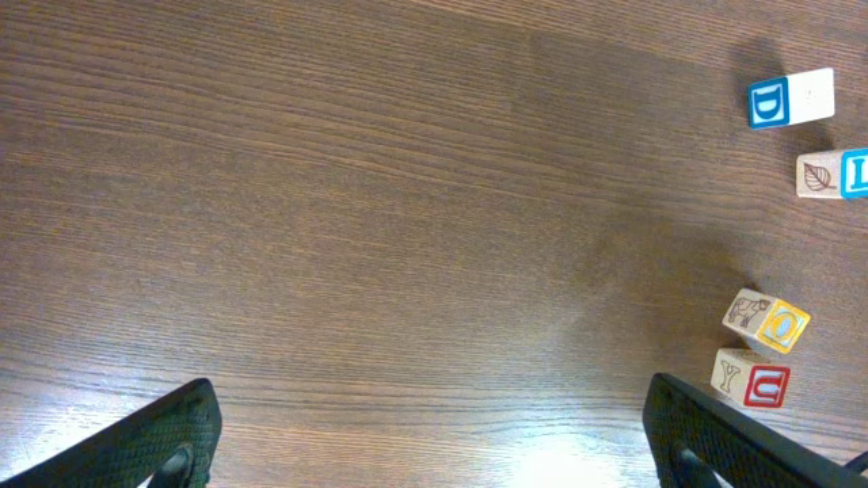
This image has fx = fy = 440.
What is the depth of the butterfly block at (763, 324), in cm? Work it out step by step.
Physical span ≈ 3.0 cm
Opposite edges: (756, 339), (777, 298)
Apparent span = sqrt((777 - 756)^2 + (339 - 298)^2) = 46 px
Distance = focal length * physical span / apparent span = 440 * 3.0 / 46 = 28.7 cm
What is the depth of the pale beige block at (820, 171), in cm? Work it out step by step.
Physical span ≈ 3.0 cm
Opposite edges: (819, 196), (821, 151)
Apparent span = sqrt((821 - 819)^2 + (196 - 151)^2) = 45 px
Distance = focal length * physical span / apparent span = 440 * 3.0 / 45 = 29.3 cm
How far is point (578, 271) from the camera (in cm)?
30.3
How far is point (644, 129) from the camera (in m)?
0.294
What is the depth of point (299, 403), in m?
0.293
